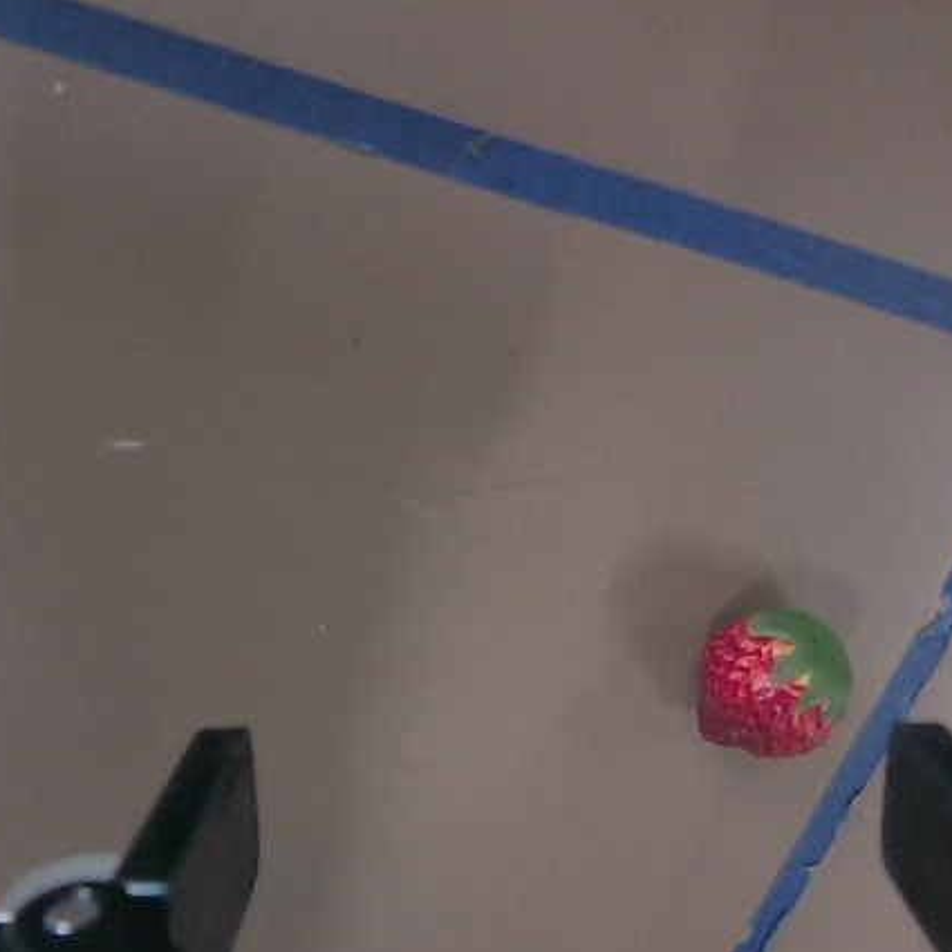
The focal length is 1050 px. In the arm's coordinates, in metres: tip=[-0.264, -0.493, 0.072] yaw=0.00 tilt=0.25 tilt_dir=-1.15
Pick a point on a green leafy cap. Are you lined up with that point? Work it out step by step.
Green leafy cap: pixel (818, 657)
Going straight down, the gripper lands at: (513, 535)
Offset right in the picture ≈ 0.063 m
Offset up in the picture ≈ -0.023 m
Picture right, in the arm's axes = (cos(yaw), sin(yaw)) = (cos(0.00), sin(0.00)) = (1.000, 0.000)
Picture up, in the arm's axes = (-sin(yaw), cos(yaw)) = (0.000, 1.000)
Move = offset right × picture right + offset up × picture up = 0.063 × (1.000, 0.000) + (-0.023) × (0.000, 1.000) = (0.063, -0.023) m
New position = tip + move = (-0.264, -0.493) + (0.063, -0.023) = (-0.201, -0.516) m
Distance to move = √(0.063² + (-0.023)²) = 0.067 m
Lined up (within 0.02 m)? 0.067 ≥ 0.02, so no
